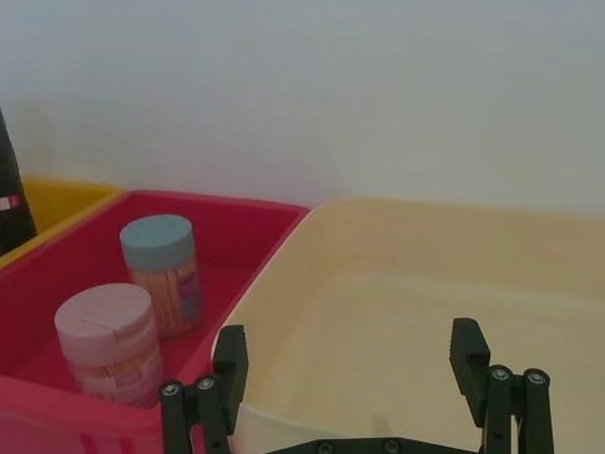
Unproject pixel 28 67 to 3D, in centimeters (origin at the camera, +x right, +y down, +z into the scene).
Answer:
(-26.0, -15.1, 47.6)

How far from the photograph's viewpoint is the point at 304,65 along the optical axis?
38.7 centimetres

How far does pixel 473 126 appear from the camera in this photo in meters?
0.364

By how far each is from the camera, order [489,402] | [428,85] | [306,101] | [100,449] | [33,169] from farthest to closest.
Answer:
[33,169], [306,101], [428,85], [100,449], [489,402]

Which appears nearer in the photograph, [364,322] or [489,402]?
[489,402]

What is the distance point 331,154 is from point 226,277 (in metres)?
0.143

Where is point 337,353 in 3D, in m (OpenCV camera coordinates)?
(0.026, 0.092, 0.356)

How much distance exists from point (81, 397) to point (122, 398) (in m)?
0.039

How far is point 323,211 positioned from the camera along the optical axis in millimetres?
403

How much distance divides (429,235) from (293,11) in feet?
0.677

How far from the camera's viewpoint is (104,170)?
49.8 centimetres

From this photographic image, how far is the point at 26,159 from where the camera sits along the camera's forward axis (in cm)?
52.9

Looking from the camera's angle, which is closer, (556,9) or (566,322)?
(556,9)

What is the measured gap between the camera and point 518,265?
0.390 meters

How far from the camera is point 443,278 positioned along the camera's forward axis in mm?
413

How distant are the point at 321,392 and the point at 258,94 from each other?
24.2 cm

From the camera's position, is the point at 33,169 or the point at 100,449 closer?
the point at 100,449

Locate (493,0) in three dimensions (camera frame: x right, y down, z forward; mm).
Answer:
(129, -153, 323)

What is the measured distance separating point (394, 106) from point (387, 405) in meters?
0.220

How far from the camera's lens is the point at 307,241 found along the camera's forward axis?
38.2cm

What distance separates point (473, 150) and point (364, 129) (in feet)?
0.284

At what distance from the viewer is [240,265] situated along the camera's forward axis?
0.446 metres

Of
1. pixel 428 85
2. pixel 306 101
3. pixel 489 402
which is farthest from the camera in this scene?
pixel 306 101
